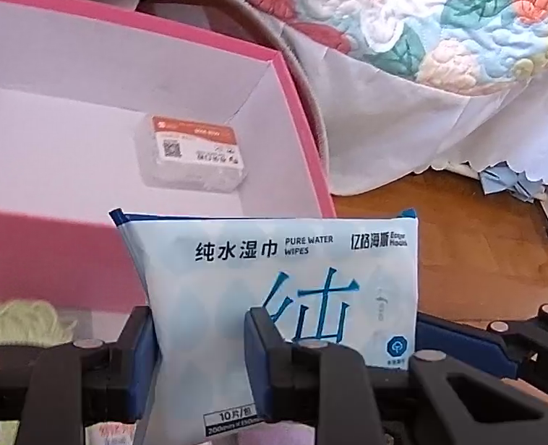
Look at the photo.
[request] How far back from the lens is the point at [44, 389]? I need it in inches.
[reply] 3.1 in.
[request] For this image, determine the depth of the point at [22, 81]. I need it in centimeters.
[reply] 41.7 cm.
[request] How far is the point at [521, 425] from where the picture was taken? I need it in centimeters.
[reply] 7.1 cm.
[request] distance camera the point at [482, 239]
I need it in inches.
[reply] 28.5 in.
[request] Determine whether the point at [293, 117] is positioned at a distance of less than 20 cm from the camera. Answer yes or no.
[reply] No.
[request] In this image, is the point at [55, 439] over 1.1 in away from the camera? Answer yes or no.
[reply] Yes.
